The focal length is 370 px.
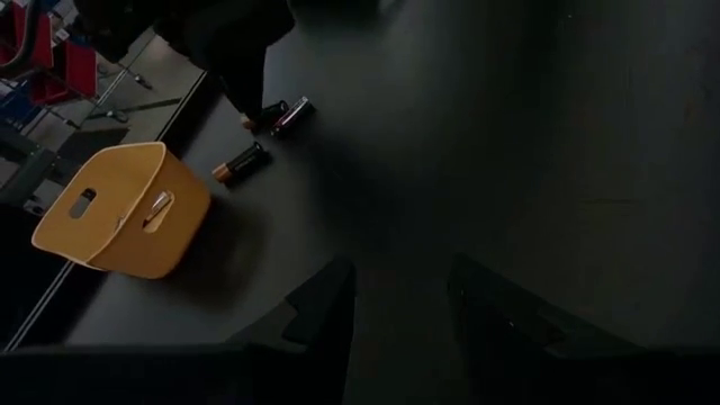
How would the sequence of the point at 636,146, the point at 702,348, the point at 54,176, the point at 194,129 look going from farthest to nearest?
the point at 54,176
the point at 194,129
the point at 636,146
the point at 702,348

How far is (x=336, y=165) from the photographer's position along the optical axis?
26.2 centimetres

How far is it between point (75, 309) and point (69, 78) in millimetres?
3520

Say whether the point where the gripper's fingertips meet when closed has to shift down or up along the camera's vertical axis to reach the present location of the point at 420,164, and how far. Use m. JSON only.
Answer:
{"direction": "up", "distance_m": 0.044}

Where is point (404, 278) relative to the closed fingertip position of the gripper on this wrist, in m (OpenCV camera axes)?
(0.012, 0.019, 0.079)

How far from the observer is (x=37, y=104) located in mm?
3170

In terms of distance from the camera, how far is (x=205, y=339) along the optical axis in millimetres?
238

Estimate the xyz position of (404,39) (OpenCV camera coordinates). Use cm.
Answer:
(3.5, -13.8, 30.3)

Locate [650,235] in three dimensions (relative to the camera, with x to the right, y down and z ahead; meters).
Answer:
(0.116, 0.012, 0.145)

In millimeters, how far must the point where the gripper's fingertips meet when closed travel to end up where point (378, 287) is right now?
88

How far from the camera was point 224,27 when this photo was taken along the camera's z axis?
0.207 metres

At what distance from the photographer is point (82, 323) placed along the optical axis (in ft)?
1.061

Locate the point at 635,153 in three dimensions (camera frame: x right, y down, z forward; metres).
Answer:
(0.124, -0.024, 0.164)

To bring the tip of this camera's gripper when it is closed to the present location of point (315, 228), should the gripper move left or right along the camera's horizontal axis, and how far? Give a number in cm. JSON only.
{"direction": "left", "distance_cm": 4.1}

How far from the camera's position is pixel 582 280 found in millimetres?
149

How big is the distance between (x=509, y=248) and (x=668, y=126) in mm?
90

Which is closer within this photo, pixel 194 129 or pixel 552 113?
pixel 552 113

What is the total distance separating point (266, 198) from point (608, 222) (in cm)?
22.2

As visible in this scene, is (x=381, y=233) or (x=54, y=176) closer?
(x=381, y=233)

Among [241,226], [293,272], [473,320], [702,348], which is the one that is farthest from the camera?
[241,226]

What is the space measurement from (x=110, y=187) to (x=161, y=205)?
138 mm

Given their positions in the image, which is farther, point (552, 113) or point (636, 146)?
point (552, 113)

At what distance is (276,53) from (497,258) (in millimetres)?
355

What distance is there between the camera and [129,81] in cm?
365.0

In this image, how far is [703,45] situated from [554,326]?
0.199 meters

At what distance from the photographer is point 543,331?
0.061 m

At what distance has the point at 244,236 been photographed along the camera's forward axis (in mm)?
273
